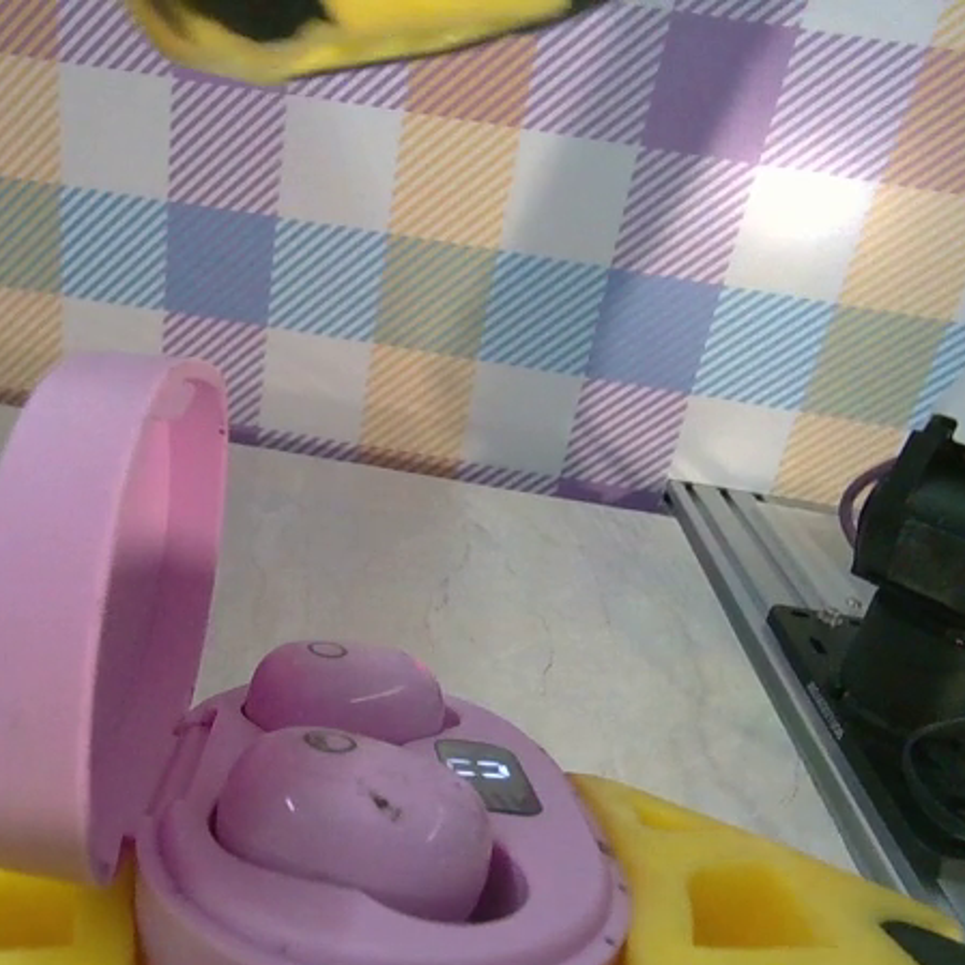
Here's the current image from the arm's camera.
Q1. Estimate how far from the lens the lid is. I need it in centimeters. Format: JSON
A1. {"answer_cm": 4.7}

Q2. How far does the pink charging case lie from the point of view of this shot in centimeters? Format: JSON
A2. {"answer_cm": 5.1}

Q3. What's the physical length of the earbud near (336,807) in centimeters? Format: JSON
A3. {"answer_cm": 2.0}

